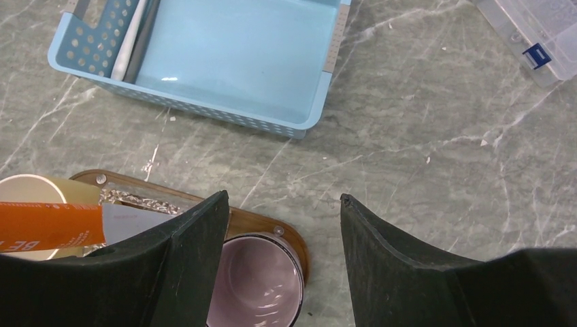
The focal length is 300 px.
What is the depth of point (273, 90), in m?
0.383
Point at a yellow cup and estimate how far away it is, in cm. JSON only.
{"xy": [26, 187], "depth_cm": 25.6}
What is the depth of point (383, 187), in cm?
36.3
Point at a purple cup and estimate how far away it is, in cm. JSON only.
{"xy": [259, 284], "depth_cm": 31.5}
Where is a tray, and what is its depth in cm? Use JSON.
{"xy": [239, 61], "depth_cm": 39.1}
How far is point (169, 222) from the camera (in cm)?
10.0
